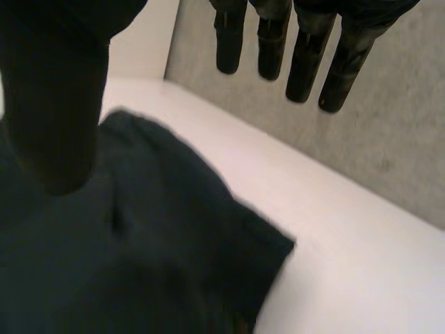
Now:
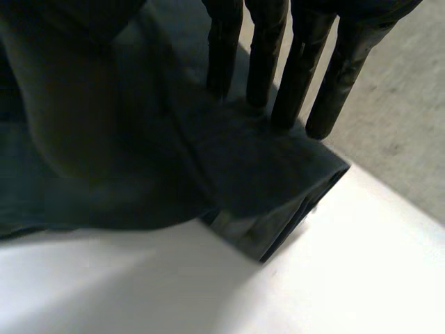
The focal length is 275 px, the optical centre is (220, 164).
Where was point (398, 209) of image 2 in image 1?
[396, 222]
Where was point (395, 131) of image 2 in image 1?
[384, 150]
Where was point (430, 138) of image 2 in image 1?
[416, 153]
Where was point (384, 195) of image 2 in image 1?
[381, 210]
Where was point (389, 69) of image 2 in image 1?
[368, 96]
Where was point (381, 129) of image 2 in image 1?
[371, 149]
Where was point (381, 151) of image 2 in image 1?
[375, 168]
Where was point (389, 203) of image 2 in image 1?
[386, 219]
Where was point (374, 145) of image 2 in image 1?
[368, 163]
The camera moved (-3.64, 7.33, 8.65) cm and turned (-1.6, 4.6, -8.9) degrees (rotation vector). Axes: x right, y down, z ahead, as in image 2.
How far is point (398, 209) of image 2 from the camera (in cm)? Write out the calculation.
Match in image 1: (396, 222)
Lens distortion: small
Corrected for the turn = (396, 222) rotated by (1.6, -4.6, 8.9) degrees = (356, 235)
Disparity in x = 356 − 398 = -42 px
Pixels from centre = 356 − 220 = 136 px
Depth = (focal length × move right − pixels from centre × move ahead) / disparity = (275 × (-3.64) − 136 × 8.65) / (-42) = (-1001 − 1176.4) / (-42) = -2177.4 / (-42) = 51.8 cm
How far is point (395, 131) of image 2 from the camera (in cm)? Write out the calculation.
Match in image 1: (384, 150)
Lens distortion: small
Corrected for the turn = (384, 150) rotated by (1.6, -4.6, 8.9) degrees = (356, 166)
Disparity in x = 356 − 395 = -39 px
Pixels from centre = 356 − 220 = 136 px
Depth = (focal length × move right − pixels from centre × move ahead) / disparity = (275 × (-3.64) − 136 × 8.65) / (-39) = (-1001 − 1176.4) / (-39) = -2177.4 / (-39) = 55.8 cm
